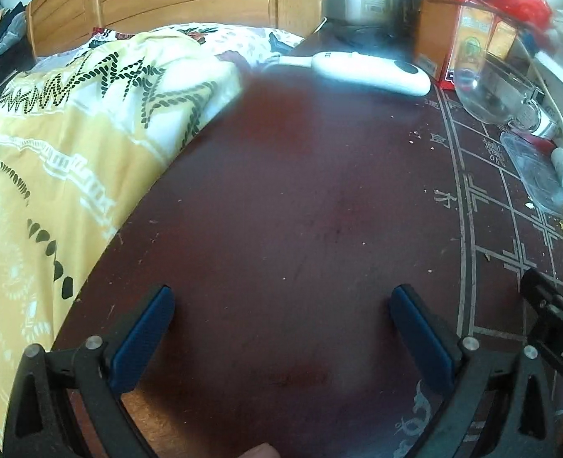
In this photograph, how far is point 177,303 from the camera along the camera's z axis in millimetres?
82

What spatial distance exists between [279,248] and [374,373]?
2.20 inches

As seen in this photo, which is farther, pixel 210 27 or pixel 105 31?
pixel 105 31

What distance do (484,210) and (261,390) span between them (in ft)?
0.438

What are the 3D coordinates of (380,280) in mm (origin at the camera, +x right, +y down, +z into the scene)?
(36, 19, 87)

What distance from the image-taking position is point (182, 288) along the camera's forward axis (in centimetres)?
8.4

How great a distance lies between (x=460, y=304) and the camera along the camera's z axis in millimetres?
80

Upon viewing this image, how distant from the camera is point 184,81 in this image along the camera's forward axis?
114 millimetres

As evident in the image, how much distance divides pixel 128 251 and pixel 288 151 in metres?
0.086

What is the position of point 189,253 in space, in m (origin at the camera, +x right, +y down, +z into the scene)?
(-0.035, 0.009, 0.092)

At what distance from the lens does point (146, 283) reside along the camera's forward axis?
0.277ft

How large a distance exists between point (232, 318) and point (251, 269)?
0.019m

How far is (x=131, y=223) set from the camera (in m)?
0.097

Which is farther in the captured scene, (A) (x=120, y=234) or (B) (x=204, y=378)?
(A) (x=120, y=234)

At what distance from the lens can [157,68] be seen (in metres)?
0.112

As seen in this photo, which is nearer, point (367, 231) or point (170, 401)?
point (170, 401)

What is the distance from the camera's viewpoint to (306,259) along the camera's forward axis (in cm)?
9.1

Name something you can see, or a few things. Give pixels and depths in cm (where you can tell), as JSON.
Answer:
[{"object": "dark red wooden bench", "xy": [303, 212], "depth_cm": 10.2}, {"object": "yellow patterned cloth", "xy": [45, 187]}]
